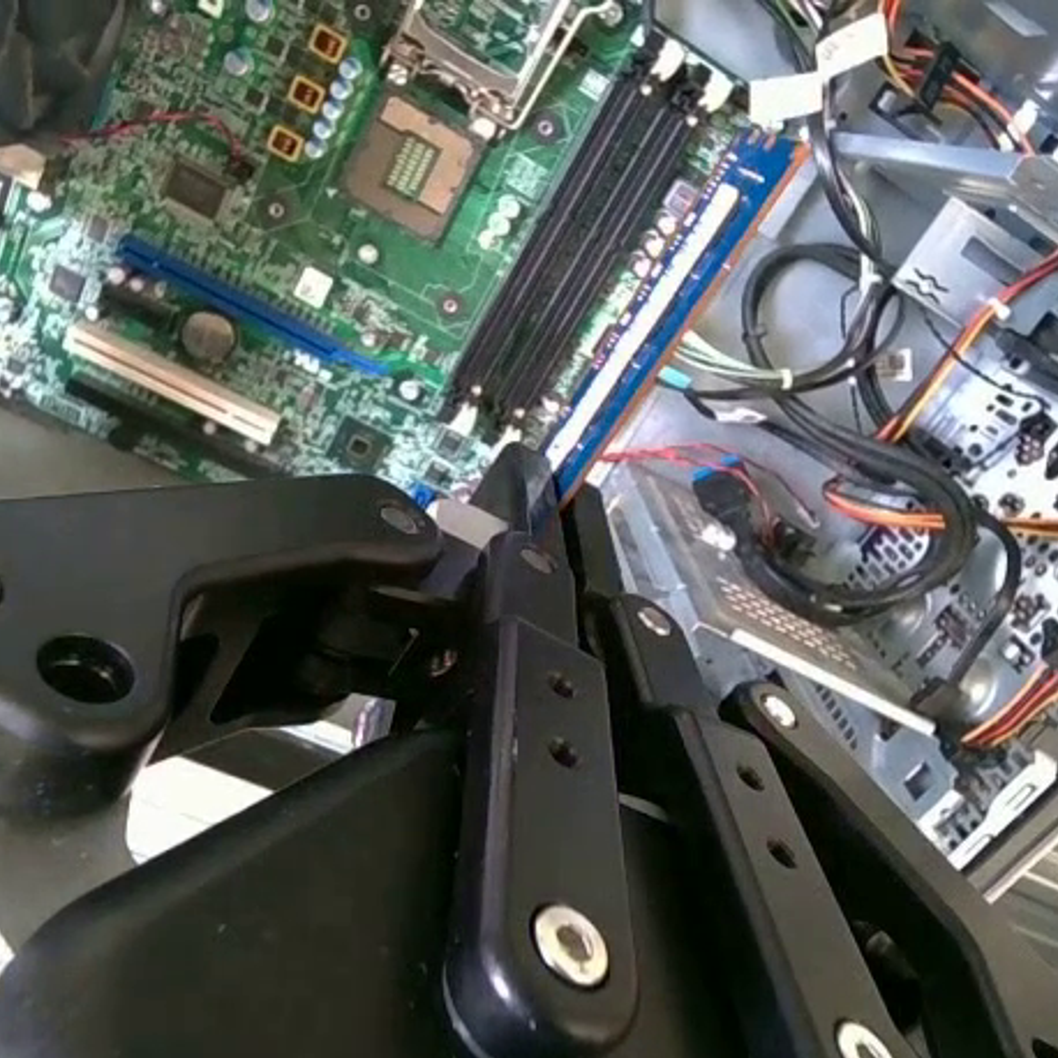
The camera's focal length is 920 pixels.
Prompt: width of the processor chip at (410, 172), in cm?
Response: Something like 4.1 centimeters.

